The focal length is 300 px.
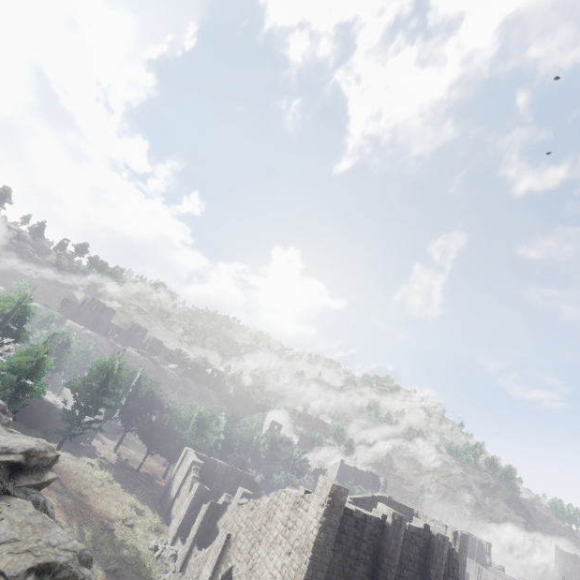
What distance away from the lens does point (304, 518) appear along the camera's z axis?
1742 centimetres

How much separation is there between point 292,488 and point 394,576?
7.38 meters

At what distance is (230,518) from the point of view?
77.0ft

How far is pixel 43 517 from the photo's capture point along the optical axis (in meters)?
6.77

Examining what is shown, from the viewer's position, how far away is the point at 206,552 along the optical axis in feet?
77.1

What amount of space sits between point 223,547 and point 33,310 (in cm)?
2914

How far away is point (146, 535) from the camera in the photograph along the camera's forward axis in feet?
90.9

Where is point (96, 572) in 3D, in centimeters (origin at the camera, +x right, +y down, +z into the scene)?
(-441, 646, 668)

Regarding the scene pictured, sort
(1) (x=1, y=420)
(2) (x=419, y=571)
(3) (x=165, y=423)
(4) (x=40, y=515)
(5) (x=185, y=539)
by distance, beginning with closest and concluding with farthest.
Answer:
(4) (x=40, y=515)
(1) (x=1, y=420)
(2) (x=419, y=571)
(5) (x=185, y=539)
(3) (x=165, y=423)

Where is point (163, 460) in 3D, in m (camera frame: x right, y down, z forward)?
(-25.52, 34.60, 59.62)

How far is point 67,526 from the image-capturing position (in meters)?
22.5

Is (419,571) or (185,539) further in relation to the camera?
(185,539)

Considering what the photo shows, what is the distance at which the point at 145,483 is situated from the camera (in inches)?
1604

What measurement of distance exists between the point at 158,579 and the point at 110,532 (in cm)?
531

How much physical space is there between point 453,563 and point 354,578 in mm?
8551

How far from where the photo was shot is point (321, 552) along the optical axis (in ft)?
51.4

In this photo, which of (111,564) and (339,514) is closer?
(339,514)

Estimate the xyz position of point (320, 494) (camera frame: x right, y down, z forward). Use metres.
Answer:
(1.75, 11.76, 16.97)

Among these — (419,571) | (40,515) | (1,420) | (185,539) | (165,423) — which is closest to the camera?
(40,515)

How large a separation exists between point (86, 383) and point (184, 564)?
1896cm

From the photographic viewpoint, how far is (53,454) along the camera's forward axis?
9527 millimetres

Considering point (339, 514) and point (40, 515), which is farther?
point (339, 514)

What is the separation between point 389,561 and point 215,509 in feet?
53.4
